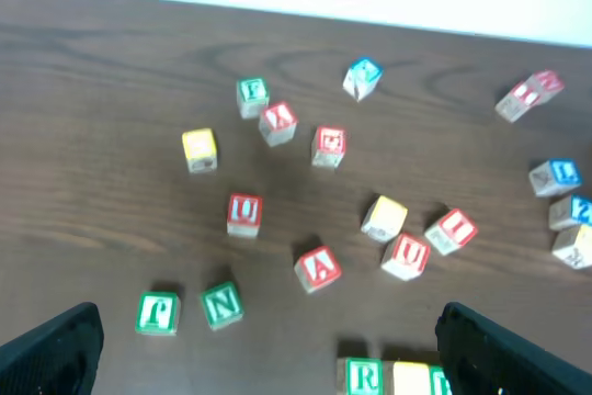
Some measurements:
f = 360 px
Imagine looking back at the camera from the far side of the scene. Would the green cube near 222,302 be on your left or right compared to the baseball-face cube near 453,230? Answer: Right.
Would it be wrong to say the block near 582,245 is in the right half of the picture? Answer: No.
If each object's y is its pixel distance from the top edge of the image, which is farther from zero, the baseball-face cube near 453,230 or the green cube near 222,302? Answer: The green cube.
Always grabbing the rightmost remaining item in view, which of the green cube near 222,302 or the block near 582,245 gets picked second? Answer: The green cube.
